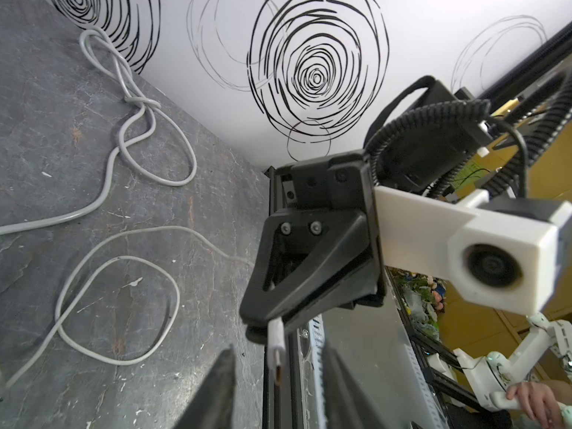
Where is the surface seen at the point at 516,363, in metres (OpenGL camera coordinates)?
(0.679, -0.410, -0.756)

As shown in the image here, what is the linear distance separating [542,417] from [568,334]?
26.1cm

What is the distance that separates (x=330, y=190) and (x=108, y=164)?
325mm

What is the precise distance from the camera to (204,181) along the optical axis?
463 mm

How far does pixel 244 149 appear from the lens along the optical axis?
67.9 centimetres

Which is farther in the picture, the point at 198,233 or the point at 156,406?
the point at 198,233

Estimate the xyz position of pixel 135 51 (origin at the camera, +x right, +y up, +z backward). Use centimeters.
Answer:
(-33.0, 33.4, -53.7)

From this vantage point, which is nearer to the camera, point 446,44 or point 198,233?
point 198,233

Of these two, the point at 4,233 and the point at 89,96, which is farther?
the point at 89,96

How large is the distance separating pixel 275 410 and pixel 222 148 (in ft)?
1.588

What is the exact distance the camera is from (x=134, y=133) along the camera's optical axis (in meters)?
0.403

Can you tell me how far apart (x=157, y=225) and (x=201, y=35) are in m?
0.421

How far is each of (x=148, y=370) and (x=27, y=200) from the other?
201mm

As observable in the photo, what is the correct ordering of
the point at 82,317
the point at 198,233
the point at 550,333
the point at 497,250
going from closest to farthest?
1. the point at 497,250
2. the point at 82,317
3. the point at 198,233
4. the point at 550,333

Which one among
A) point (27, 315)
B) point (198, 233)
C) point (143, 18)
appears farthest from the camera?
point (143, 18)

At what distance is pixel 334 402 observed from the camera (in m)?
0.071

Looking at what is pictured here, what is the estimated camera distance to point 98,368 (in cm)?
20.8

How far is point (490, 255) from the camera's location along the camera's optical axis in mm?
112

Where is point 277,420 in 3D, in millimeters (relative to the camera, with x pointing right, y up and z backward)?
(-11, -234, -298)

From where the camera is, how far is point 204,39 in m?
0.535

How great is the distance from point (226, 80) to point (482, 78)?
61.3cm

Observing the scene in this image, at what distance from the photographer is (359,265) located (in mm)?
143

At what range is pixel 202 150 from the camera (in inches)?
20.44
